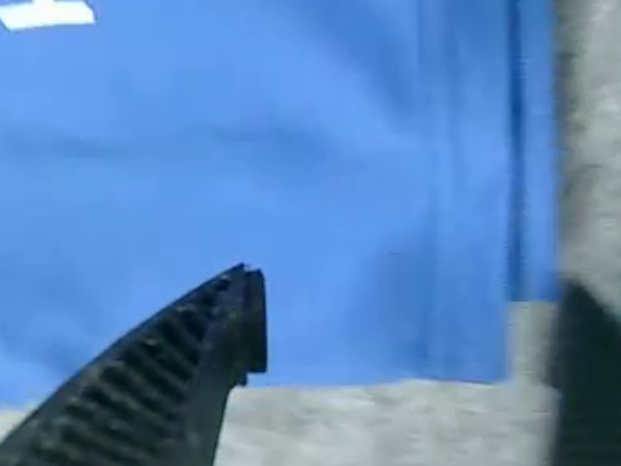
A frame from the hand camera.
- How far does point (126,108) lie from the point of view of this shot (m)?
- The depth is 0.167 m.
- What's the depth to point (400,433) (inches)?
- Point (400,433) sits about 8.7 in away.
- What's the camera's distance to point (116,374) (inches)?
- Its depth is about 4.2 in.
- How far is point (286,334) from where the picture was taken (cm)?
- Point (286,334) sits about 19.1 cm away.
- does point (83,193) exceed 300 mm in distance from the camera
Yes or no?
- no
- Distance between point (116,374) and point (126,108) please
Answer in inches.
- About 3.1 in, straight-line.
